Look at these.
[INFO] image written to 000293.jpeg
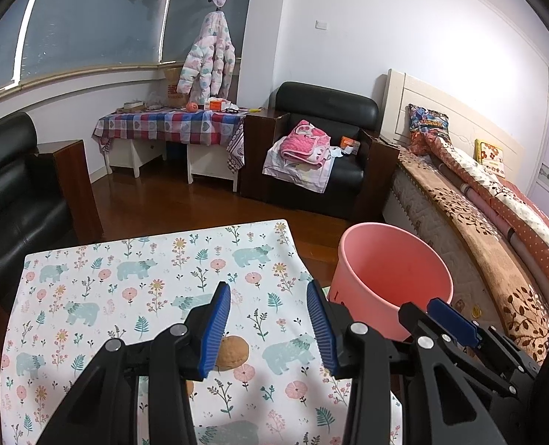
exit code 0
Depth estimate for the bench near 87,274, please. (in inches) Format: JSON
{"answer_in": 10.2}
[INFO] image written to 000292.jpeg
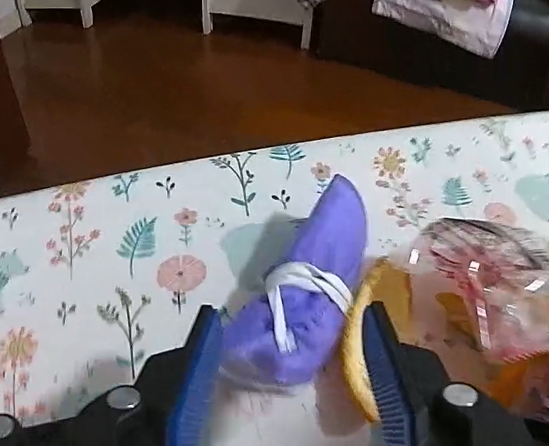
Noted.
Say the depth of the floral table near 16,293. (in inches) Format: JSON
{"answer_in": 7.4}
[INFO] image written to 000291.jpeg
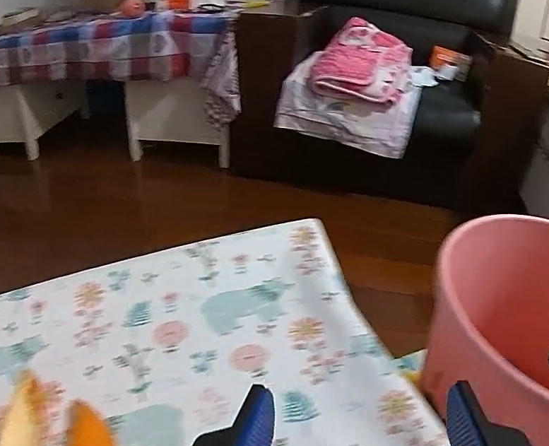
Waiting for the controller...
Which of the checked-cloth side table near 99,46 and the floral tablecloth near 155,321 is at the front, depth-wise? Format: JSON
{"answer": "floral tablecloth"}
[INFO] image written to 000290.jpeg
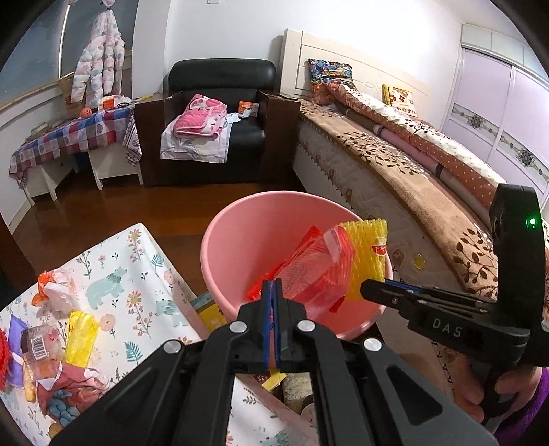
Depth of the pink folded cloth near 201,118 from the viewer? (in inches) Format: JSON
{"answer_in": 37.7}
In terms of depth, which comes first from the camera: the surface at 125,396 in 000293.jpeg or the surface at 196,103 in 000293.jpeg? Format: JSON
{"answer": "surface at 125,396 in 000293.jpeg"}
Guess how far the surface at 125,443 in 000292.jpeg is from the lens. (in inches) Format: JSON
{"answer_in": 2.7}
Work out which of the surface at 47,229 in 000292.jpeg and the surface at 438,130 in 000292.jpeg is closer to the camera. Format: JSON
{"answer": "surface at 47,229 in 000292.jpeg"}
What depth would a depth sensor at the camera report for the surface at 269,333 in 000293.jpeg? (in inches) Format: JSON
{"answer_in": 9.8}
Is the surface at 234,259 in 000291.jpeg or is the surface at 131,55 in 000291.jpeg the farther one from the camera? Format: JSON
{"answer": "surface at 131,55 in 000291.jpeg"}
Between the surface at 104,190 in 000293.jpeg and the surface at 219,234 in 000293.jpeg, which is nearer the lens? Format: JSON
{"answer": "surface at 219,234 in 000293.jpeg"}
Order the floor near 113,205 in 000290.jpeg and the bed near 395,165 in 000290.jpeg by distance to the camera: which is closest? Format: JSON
{"answer": "bed"}
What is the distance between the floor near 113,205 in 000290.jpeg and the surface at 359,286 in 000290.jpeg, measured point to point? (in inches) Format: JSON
{"answer_in": 53.7}
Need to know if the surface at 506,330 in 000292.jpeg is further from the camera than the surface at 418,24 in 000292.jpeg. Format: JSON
{"answer": false}
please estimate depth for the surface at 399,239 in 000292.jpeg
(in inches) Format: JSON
{"answer_in": 8.8}
